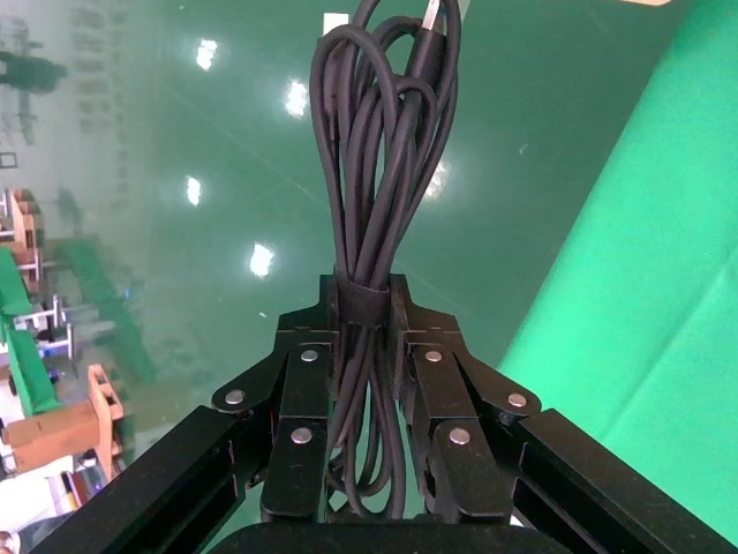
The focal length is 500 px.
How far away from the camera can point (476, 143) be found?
49.1cm

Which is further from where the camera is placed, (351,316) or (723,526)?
(723,526)

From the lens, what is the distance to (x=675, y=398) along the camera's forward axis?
1.357ft

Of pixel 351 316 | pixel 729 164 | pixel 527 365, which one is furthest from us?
pixel 527 365

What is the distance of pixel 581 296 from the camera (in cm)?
45.1

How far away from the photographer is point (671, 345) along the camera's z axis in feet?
1.340

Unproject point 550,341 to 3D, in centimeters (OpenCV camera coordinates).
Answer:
(16.9, 6.0, 48.0)

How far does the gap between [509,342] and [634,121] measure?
226 mm

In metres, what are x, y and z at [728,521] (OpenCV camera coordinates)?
(0.278, 0.190, 0.404)

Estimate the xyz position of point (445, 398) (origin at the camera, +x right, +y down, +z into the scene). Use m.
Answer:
(0.016, 0.026, 0.108)

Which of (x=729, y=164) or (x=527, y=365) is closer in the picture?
(x=729, y=164)

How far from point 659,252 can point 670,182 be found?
0.053 metres

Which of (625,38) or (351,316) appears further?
(625,38)

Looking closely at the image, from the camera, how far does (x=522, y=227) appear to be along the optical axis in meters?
0.477

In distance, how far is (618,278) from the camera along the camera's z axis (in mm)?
427

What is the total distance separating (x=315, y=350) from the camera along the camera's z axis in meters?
0.123

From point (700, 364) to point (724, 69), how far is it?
0.693 feet

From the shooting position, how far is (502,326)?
1.684 ft

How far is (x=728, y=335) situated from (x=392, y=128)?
366 millimetres

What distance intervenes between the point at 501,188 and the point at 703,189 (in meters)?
0.161

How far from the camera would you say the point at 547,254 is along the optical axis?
46.6cm

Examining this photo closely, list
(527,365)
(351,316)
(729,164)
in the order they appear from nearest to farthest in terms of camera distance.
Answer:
(351,316) < (729,164) < (527,365)

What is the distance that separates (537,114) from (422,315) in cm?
36.4
